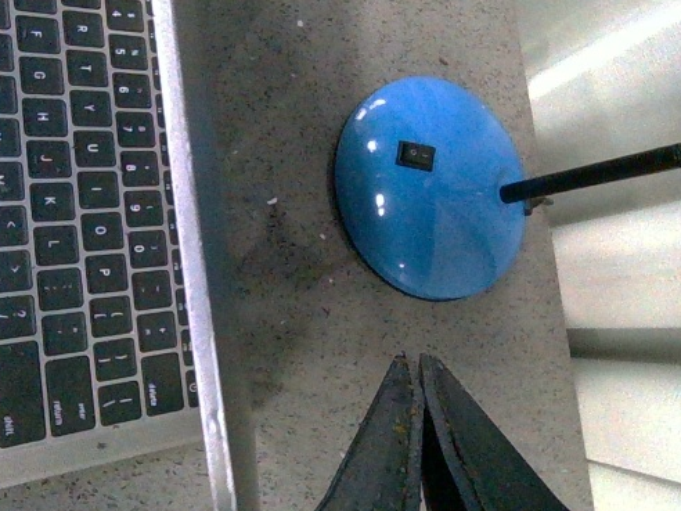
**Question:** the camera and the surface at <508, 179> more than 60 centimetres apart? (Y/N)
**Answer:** N

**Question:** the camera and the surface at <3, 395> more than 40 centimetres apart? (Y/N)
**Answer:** N

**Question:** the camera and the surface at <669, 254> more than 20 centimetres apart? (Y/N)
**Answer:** Y

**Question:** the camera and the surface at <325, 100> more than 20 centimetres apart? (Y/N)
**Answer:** Y

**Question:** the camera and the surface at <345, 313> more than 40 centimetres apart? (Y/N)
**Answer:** N

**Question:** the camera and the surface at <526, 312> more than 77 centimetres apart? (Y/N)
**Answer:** N

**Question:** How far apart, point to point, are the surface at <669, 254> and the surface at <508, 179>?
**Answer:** They're about 10.2 centimetres apart.

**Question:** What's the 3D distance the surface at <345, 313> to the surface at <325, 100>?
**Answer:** Estimated: 12.5 centimetres.

